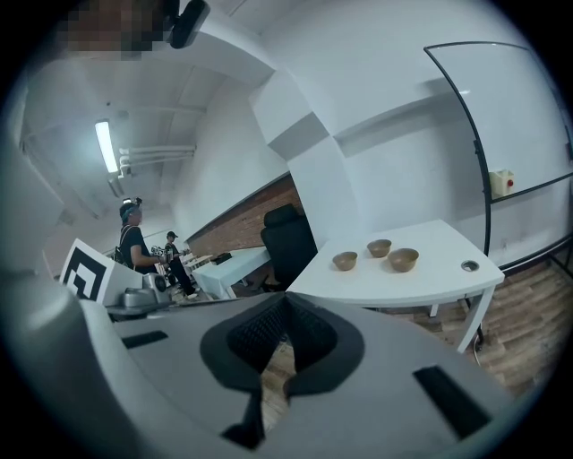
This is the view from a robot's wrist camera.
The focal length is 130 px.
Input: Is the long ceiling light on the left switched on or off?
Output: Switched on
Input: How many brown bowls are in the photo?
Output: Three
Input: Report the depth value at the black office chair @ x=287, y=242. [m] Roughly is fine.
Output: 1.2
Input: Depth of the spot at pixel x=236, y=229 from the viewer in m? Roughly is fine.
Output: 2.0
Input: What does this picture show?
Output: A wide-angle view past a dark gripper into a white-walled room, with bowls on a white table, a black office chair, a whiteboard and people standing on the left.
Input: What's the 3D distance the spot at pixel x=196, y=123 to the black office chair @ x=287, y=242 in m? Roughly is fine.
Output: 2.4
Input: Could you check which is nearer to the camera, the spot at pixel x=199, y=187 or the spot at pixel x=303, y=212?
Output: spot at pixel x=303, y=212
